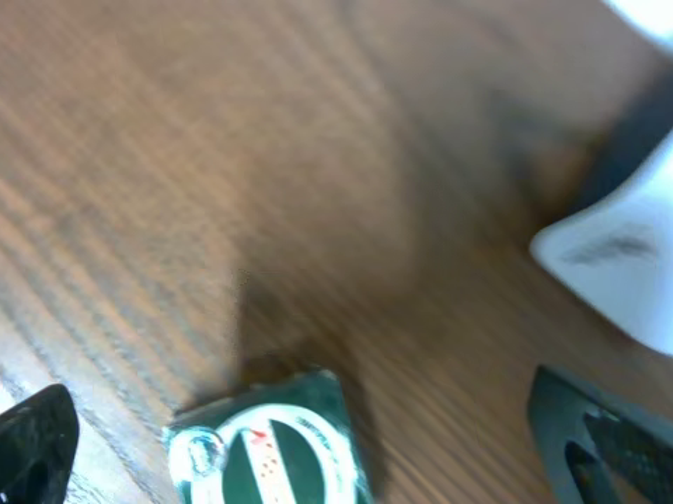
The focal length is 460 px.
the point at (400, 256) depth ... 8.0 inches
the point at (110, 353) depth (from camera) ... 6.6 inches
further back: the point at (289, 466) or the point at (415, 297) ... the point at (415, 297)
depth margin the point at (628, 371) over the point at (596, 437) ... 5.7 inches
the point at (628, 371) distance from the point at (596, 437) ... 6.8 inches
3D dist the point at (289, 466) to the point at (400, 256) ... 3.8 inches
the point at (182, 192) distance from viewpoint ... 7.3 inches
